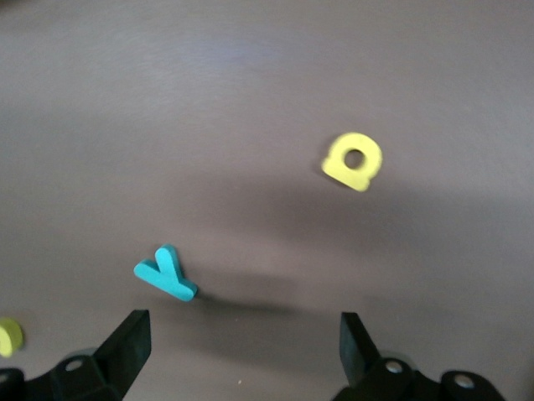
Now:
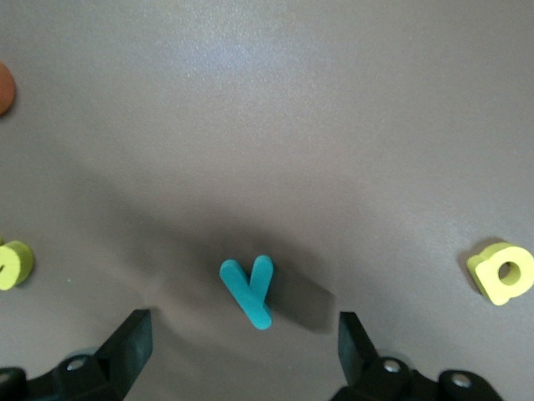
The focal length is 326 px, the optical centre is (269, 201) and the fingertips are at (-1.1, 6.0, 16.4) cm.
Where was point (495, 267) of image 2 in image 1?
[339, 160]
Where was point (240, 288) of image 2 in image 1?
[153, 276]
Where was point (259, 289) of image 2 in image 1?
[167, 270]
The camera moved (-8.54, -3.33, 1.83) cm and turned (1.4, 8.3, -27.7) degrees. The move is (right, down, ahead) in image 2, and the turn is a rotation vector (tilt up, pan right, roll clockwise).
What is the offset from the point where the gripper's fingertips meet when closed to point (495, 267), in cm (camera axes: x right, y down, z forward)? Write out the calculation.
Same point in image 1: (339, 160)
Lens distortion: small
With the camera's turn undone = (339, 160) rotated by (-1.4, -8.3, 27.7) degrees = (301, 194)
Parallax in x = 301 - 495 = -194 px
Pixels from centre = 301 - 269 = 32 px
Depth = (focal length × move right - pixels from centre × move ahead) / parallax = (326 × (-8.54) - 32 × 1.83) / (-194) = (-2784.04 - 58.56) / (-194) = -2842.6 / (-194) = 14.7 cm
Right of the camera ≈ 10.4 cm
Down from the camera ≈ 3.0 cm
Offset = (right, down, depth) - fingertips = (10.4, 3.0, 14.7) - (-1.1, 6.0, 16.4) = (11.5, -3.0, -1.7) cm
Between the fingers? no
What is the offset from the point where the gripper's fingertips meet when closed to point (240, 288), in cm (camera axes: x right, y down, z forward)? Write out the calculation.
Same point in image 1: (153, 276)
Lens distortion: small
With the camera's turn undone = (153, 276) rotated by (-1.4, -8.3, 27.7) degrees = (72, 211)
Parallax in x = 72 - 240 = -168 px
Pixels from centre = 72 - 269 = -197 px
Depth = (focal length × move right - pixels from centre × move ahead) / parallax = (326 × (-8.54) - (-197) × 1.83) / (-168) = (-2784.04 - (-360.51)) / (-168) = -2423.53 / (-168) = 14.4 cm
Right of the camera = (x - centre x) × depth / focal length = (240 - 269) × 14.4 / 326 = -1.3 cm
Down from the camera = (y - centre y) × depth / focal length = (288 - 201) × 14.4 / 326 = 3.8 cm
Offset = (right, down, depth) - fingertips = (-1.3, 3.8, 14.4) - (-1.1, 6.0, 16.4) = (-0.2, -2.2, -2.0) cm
Between the fingers? no
